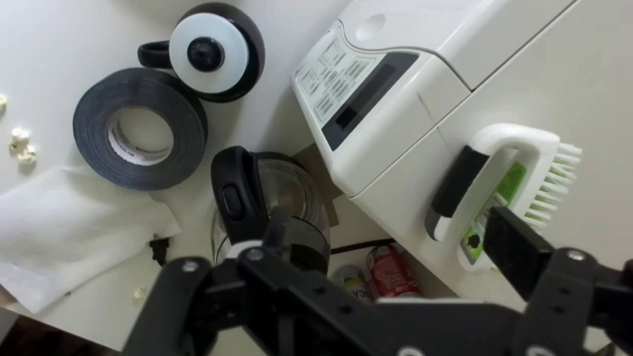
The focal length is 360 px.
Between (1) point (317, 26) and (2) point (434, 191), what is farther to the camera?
(1) point (317, 26)

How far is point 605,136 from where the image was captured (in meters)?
0.258

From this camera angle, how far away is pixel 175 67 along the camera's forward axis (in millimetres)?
301

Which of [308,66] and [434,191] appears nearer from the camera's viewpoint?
[434,191]

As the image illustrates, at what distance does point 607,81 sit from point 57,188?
0.625 meters

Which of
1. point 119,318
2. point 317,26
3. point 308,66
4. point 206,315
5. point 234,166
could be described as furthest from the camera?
point 119,318

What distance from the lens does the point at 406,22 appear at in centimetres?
28.7

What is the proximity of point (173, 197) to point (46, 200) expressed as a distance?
0.168 meters

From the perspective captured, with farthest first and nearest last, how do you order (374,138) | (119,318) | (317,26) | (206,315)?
(119,318), (317,26), (374,138), (206,315)

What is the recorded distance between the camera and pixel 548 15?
21.4 cm

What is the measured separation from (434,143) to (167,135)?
399 mm

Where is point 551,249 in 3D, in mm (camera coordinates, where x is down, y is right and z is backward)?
(24, 80, -125)

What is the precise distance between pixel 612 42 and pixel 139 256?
2.109 feet

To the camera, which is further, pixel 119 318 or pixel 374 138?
pixel 119 318

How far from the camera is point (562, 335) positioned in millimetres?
74

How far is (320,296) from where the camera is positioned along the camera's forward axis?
8.8 centimetres

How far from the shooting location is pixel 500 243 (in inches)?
5.77

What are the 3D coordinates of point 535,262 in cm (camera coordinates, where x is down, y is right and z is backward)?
(2.9, 7.4, -12.5)

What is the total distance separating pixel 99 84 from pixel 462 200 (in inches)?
16.49

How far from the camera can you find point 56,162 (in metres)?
0.502

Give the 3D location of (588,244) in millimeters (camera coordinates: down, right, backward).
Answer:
(56, 232, -313)

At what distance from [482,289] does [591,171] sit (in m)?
0.125

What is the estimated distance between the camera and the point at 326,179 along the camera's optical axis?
597 mm
